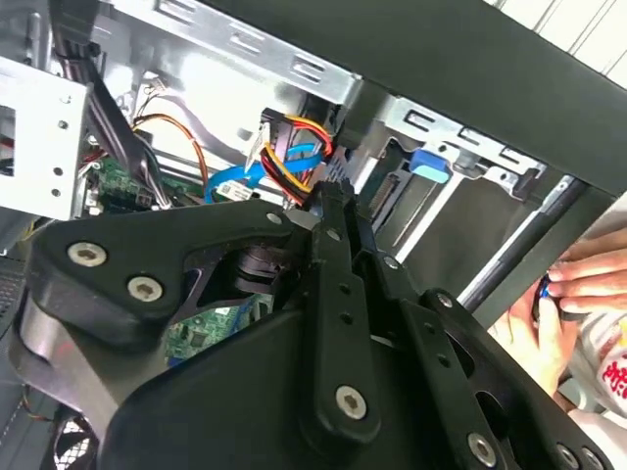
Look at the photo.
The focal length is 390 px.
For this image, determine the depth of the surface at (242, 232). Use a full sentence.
The distance from the camera to the surface at (242, 232) is 3.9 inches.
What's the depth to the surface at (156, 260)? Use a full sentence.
The surface at (156, 260) has a depth from the camera of 3.0 inches.
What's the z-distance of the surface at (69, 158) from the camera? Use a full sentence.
From where the picture was taken, the surface at (69, 158) is about 5.8 inches away.
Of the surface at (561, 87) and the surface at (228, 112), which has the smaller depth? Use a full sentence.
Between the surface at (561, 87) and the surface at (228, 112), the one more in the foreground is the surface at (561, 87).
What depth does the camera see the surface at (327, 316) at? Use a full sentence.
The estimated depth of the surface at (327, 316) from the camera is 3.1 inches.
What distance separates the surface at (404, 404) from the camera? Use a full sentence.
Looking through the camera, the surface at (404, 404) is about 3.0 inches away.
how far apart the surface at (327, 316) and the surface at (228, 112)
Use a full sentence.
The direct distance between the surface at (327, 316) and the surface at (228, 112) works out to 10.2 inches.
